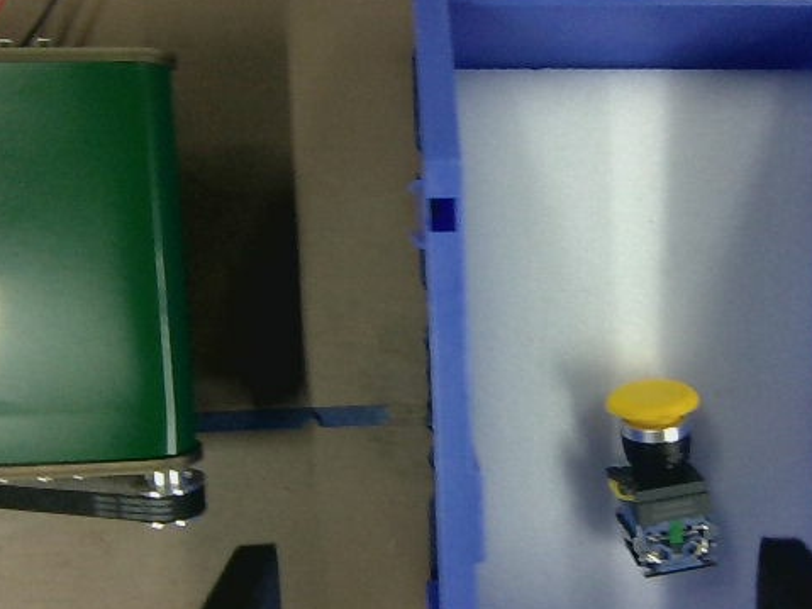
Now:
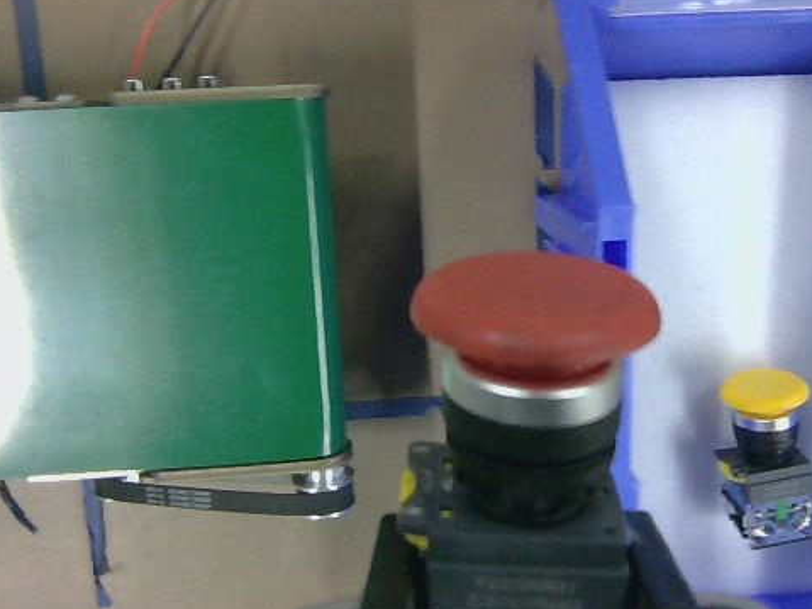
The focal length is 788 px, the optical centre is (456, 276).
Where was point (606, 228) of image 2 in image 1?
[430, 184]
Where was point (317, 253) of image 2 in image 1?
[156, 234]
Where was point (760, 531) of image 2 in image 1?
[653, 557]
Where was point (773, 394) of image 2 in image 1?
[660, 401]
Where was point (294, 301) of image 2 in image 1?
[129, 285]
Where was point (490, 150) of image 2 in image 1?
[368, 144]
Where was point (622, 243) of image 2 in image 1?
[450, 202]
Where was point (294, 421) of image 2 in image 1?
[126, 419]
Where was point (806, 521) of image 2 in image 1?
[703, 547]
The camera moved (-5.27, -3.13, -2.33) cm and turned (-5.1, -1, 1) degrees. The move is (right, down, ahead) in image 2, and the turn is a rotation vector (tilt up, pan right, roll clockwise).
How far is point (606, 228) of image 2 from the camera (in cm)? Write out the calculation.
Match in image 1: (430, 184)
Lens distortion: small
Without the rotation = (430, 184) rotated by (5.1, 1, -1) degrees = (441, 112)
Parallax in x = 441 − 606 = -165 px
Pixels from centre = 441 − 456 = -15 px
Depth = (focal length × move right − pixels from centre × move ahead) / parallax = (788 × (-5.27) − (-15) × (-2.33)) / (-165) = (-4152.76 − 34.95) / (-165) = -4187.71 / (-165) = 25.4 cm
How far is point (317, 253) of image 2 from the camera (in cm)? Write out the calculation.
Match in image 1: (156, 234)
Lens distortion: small
Without the rotation = (156, 234) rotated by (5.1, 1, -1) degrees = (168, 169)
Parallax in x = 168 − 317 = -149 px
Pixels from centre = 168 − 456 = -288 px
Depth = (focal length × move right − pixels from centre × move ahead) / parallax = (788 × (-5.27) − (-288) × (-2.33)) / (-149) = (-4152.76 − 671.04) / (-149) = -4823.8 / (-149) = 32.4 cm
